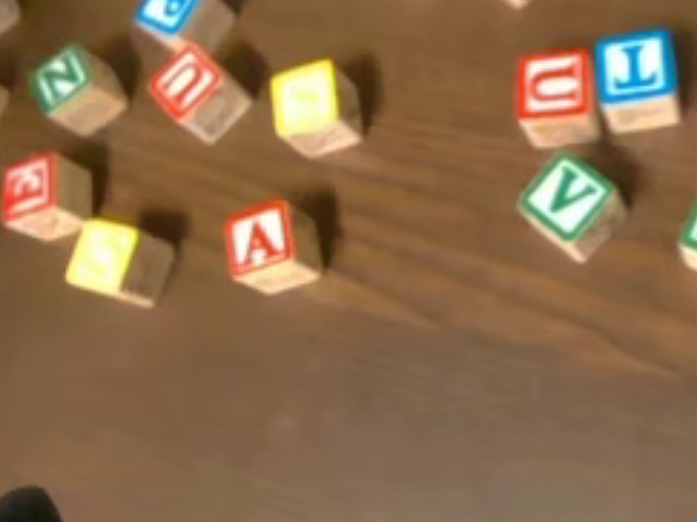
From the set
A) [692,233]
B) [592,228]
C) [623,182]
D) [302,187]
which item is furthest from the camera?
[302,187]

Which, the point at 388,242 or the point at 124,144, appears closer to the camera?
the point at 388,242

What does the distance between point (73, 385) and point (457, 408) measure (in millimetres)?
192

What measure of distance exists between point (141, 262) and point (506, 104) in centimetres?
18.1

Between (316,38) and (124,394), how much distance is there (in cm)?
19.2

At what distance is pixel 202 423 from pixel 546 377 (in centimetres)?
15.8

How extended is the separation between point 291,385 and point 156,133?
15.6cm

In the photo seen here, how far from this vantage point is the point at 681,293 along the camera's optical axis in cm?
35.9

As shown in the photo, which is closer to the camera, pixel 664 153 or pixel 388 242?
pixel 664 153

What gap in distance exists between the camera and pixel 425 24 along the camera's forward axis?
1.456 feet

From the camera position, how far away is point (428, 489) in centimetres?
38.3

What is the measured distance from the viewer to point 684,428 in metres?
0.346

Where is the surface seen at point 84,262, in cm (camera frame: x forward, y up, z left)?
(44.9, 0.0, 11.7)

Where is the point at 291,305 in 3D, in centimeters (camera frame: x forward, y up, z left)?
(43.3, -2.0, 2.4)

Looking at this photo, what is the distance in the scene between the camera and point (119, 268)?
0.440 m

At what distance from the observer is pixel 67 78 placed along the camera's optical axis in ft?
1.592

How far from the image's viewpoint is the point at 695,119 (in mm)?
375

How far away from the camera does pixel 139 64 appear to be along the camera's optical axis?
0.511 meters

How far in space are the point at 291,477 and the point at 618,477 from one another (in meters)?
0.139

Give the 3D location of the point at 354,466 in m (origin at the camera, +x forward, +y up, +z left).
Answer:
(0.400, -0.085, -0.004)

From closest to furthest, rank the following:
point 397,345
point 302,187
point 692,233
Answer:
1. point 692,233
2. point 397,345
3. point 302,187

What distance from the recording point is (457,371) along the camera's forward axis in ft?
1.284

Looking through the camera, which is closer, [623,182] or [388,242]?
[623,182]
